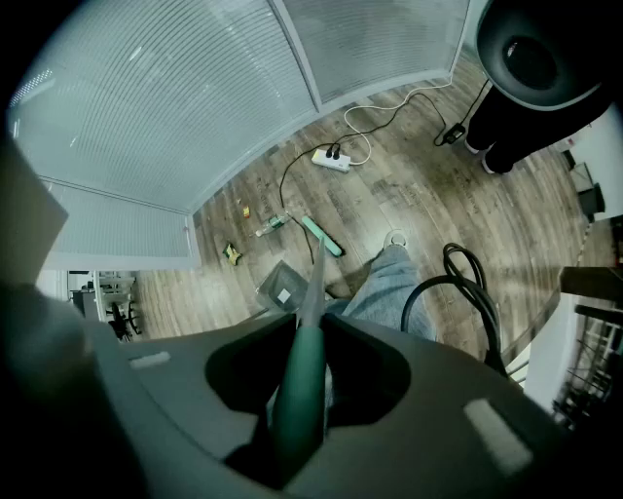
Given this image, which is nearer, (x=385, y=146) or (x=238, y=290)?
(x=385, y=146)

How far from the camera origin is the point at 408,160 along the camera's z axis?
2.154ft

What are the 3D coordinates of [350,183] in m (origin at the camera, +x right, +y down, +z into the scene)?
(0.209, -0.328, 0.737)

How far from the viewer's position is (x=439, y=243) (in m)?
0.592

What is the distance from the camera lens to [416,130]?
0.645 metres

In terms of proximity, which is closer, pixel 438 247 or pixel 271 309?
pixel 438 247

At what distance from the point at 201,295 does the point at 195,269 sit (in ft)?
0.744

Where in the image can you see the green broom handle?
[302,381]

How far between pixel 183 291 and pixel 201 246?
0.532 meters

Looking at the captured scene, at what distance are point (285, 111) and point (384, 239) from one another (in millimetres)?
951

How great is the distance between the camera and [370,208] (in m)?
0.700

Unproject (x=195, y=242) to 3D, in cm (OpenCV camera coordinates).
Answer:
(-97.3, -2.7, 104.7)

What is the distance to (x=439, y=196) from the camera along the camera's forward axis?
0.602 metres

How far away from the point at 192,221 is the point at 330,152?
1252mm

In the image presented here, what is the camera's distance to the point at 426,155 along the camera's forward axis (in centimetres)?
62.5

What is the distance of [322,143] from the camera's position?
0.802 metres

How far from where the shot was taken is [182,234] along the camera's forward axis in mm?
978

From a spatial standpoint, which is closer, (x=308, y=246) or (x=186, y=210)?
(x=308, y=246)
